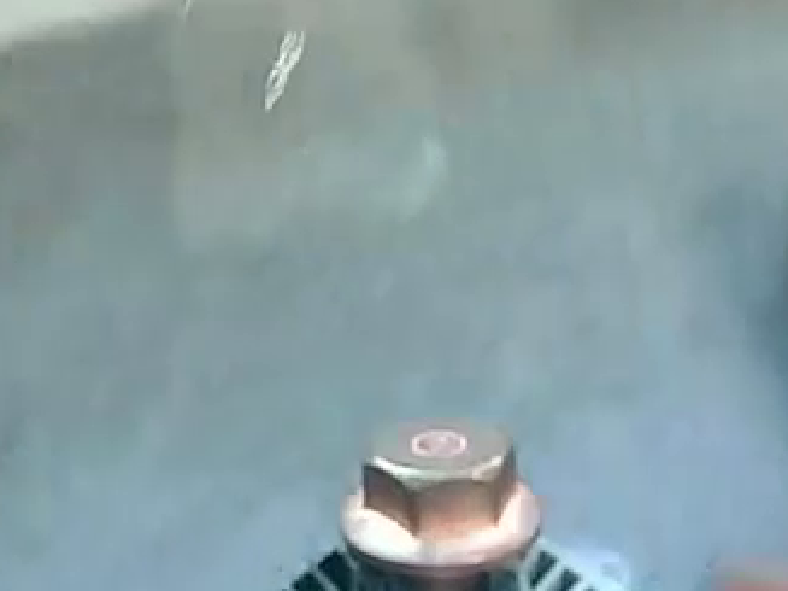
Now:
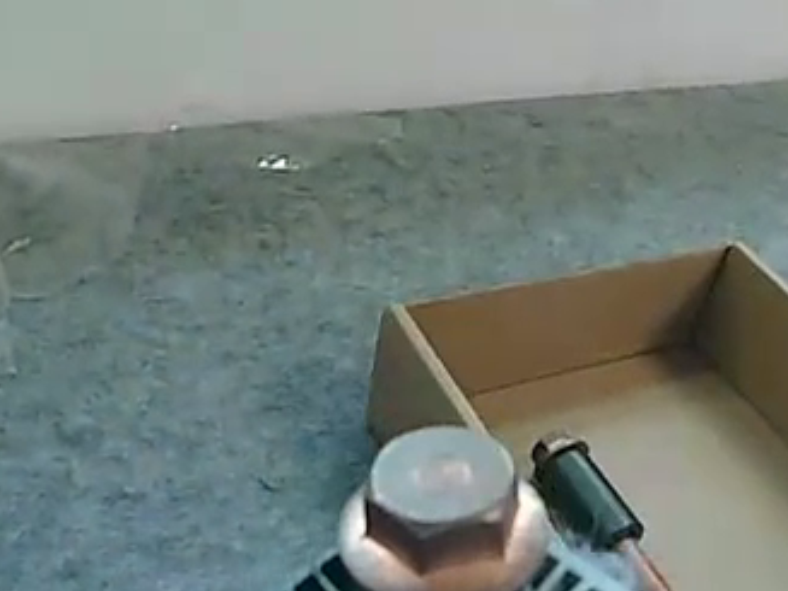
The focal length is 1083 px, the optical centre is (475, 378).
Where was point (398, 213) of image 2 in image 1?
out of view
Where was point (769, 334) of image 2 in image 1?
out of view
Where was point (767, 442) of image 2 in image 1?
out of view
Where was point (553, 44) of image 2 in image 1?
out of view
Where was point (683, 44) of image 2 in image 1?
out of view
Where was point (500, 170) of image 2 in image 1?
out of view
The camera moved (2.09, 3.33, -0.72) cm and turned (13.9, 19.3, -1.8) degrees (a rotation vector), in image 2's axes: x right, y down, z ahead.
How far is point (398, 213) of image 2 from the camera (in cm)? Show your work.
In image 1: out of view, so can't triangulate
Depth by eye ≈ 48.2 cm
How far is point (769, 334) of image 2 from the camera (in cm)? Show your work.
In image 1: out of view, so can't triangulate
Depth by eye ≈ 40.5 cm
